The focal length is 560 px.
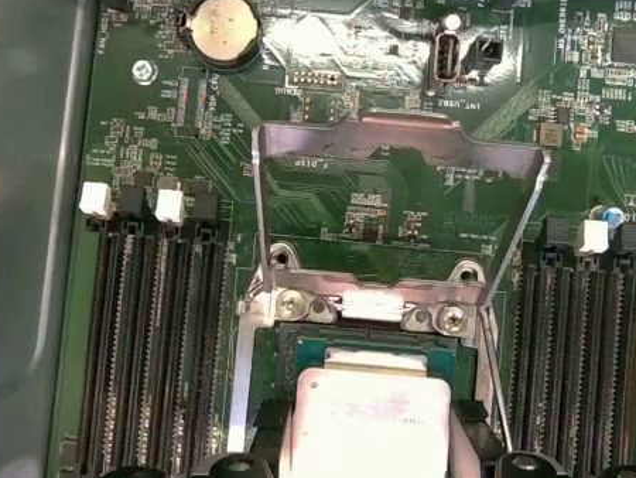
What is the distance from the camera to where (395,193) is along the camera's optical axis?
0.166 meters

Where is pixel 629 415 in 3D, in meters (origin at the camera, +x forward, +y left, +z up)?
(0.159, -0.089, -0.050)

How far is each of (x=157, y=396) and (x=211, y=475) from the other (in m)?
0.063

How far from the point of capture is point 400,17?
166 millimetres

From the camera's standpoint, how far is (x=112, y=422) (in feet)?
0.550

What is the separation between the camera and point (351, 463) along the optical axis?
15.9 cm

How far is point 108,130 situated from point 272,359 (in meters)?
0.084

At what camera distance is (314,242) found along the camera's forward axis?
6.57 inches

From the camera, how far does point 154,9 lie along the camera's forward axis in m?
0.168

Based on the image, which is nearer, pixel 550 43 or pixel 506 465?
pixel 506 465

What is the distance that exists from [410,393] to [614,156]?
0.093 metres

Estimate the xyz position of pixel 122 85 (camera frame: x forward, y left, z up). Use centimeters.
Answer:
(16.9, 5.9, 4.6)

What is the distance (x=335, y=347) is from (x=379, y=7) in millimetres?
102

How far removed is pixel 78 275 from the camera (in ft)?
0.549

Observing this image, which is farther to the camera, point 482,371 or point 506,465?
point 482,371

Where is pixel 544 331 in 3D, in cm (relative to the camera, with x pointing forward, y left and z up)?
(16.3, -6.6, -2.7)

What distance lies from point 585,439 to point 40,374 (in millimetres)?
158

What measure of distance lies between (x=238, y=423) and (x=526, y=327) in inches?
3.49

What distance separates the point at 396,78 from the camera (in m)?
0.166

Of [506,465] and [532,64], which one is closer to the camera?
[506,465]

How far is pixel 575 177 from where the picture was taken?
0.539ft
